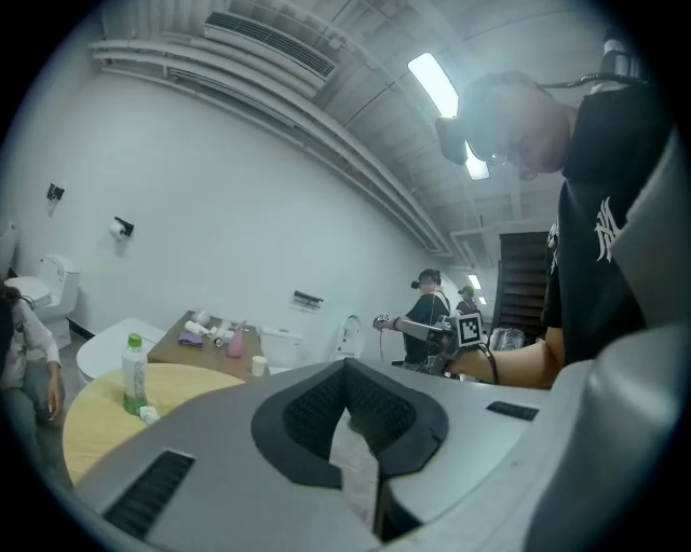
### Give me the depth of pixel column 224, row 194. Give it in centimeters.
107.1 centimeters.

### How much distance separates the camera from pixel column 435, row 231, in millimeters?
2311 millimeters.

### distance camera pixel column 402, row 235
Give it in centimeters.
244.0 centimeters.

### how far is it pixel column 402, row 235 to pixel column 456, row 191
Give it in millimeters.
1006 millimeters.

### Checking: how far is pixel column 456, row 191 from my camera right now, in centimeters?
176.3 centimeters.

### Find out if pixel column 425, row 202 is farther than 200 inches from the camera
No.

